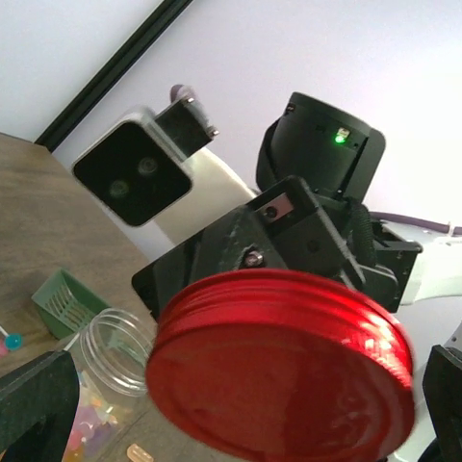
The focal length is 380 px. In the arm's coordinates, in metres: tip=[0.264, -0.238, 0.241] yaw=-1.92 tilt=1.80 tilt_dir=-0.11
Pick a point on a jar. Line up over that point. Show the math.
Jar: pixel (111, 350)
Spot straight below the gripper: (204, 414)
Gap right in the image ≈ -0.023 m
Gap up in the image ≈ 0.161 m
Image right, in the arm's axes = (cos(yaw), sin(yaw)) = (cos(-1.92), sin(-1.92)) = (-0.342, -0.940)
Image up, in the arm's axes = (-sin(yaw), cos(yaw)) = (0.940, -0.342)
Move = gap right × image right + gap up × image up = -0.023 × (-0.342, -0.940) + 0.161 × (0.940, -0.342) = (0.159, -0.033) m
Goal = tip + move = (0.264, -0.238) + (0.159, -0.033) = (0.423, -0.271) m
Length of the move = √(0.159² + (-0.033)²) = 0.162 m
Lined up before moving (within 0.02 m)? 0.162 ≥ 0.02, so no
